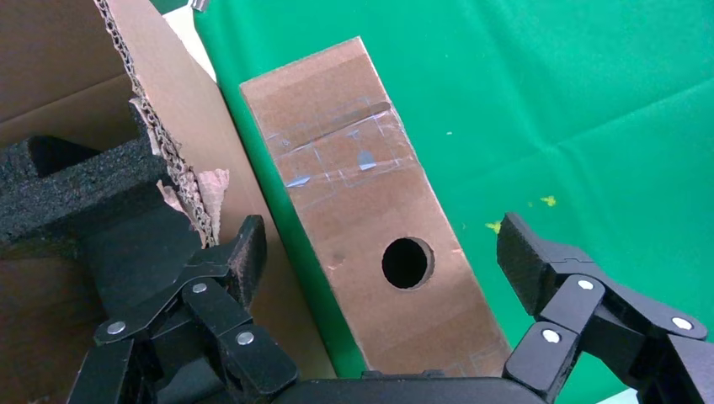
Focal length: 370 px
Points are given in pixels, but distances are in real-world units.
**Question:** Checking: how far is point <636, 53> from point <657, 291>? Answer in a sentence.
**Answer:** Between point <636, 53> and point <657, 291>, the distance is 0.260m.

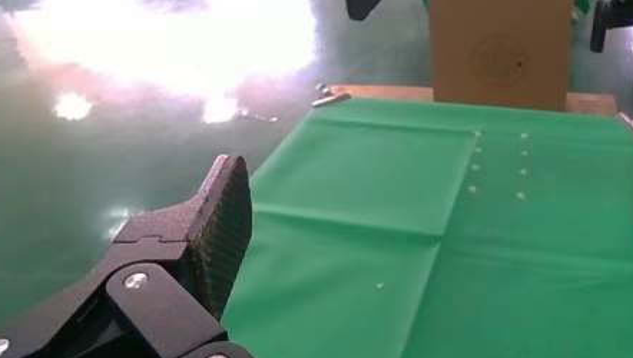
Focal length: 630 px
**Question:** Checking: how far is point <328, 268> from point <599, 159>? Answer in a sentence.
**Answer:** Between point <328, 268> and point <599, 159>, the distance is 0.472m.

